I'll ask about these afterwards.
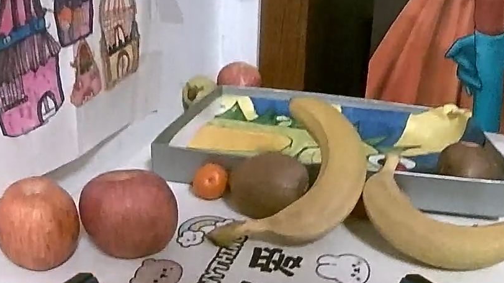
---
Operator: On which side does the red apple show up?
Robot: left
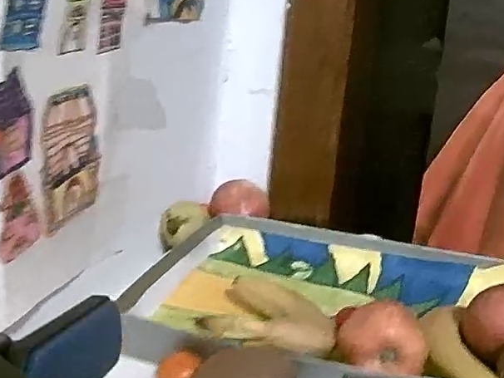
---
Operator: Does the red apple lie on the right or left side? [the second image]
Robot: right
